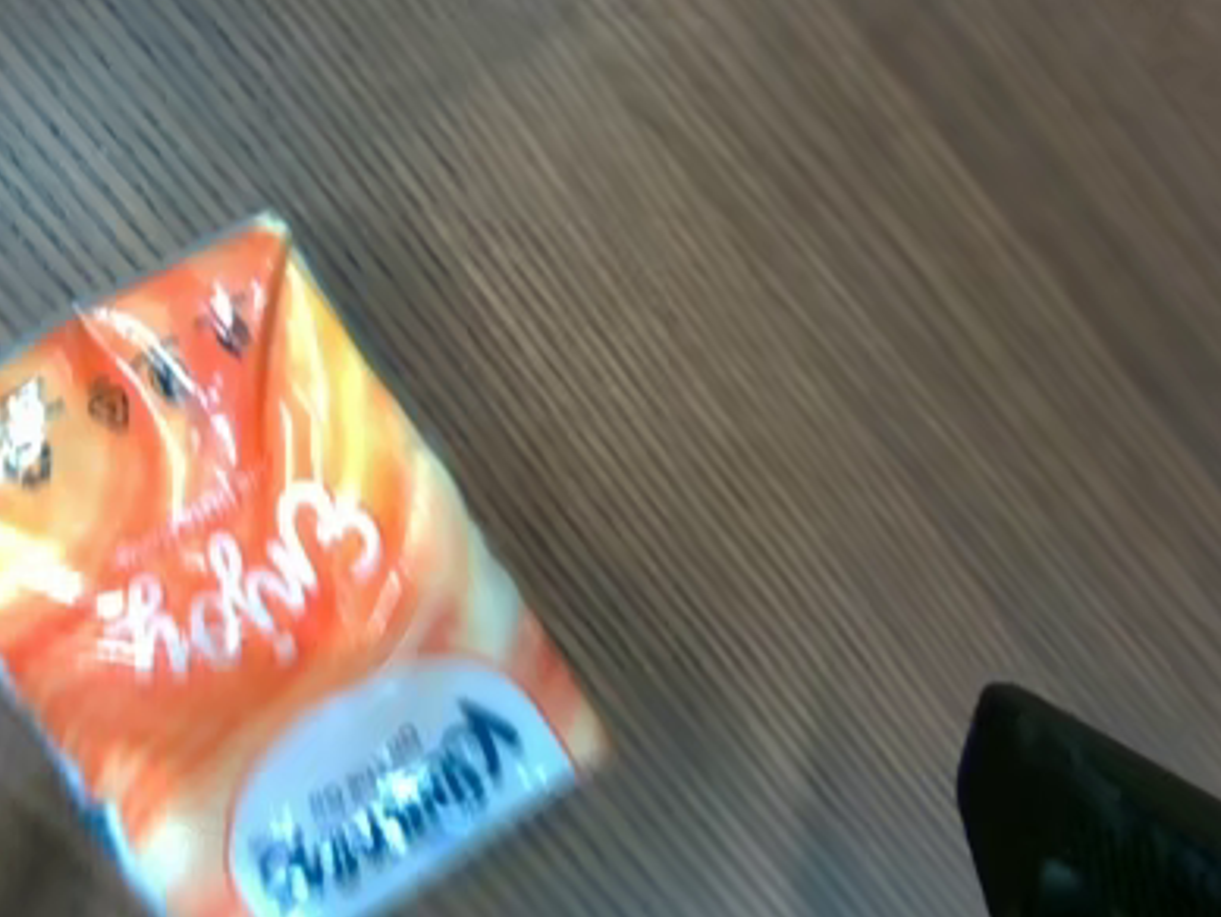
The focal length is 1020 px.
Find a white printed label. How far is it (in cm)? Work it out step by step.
Pixel: (409, 770)
Opposite edges: (240, 885), (522, 691)
Apparent span = sqrt((522 - 240)^2 + (885 - 691)^2) = 342 px
Real span: about 3.5 cm
Depth = focal length * real span / apparent span = 1020 * 3.5 / 342 = 10.4 cm
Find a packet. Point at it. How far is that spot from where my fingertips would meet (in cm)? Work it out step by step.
Where the fingertips would meet: at (458, 745), depth: about 9.5 cm
Packet: at (221, 582), depth: about 10.7 cm
Forward = object depth - fingertip depth = 10.7 - 9.5 = 1.2 cm
Right of the fingertips: about -2.5 cm
Down from the fingertips: about -1.3 cm
Total distance = sqrt(forward^2 + right^2 + down^2) = sqrt(1.2^2 + (-2.5)^2 + (-1.3)^2) = 3.1 cm
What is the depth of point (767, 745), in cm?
14.8
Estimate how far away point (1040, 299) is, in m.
0.157
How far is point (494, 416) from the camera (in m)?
0.140
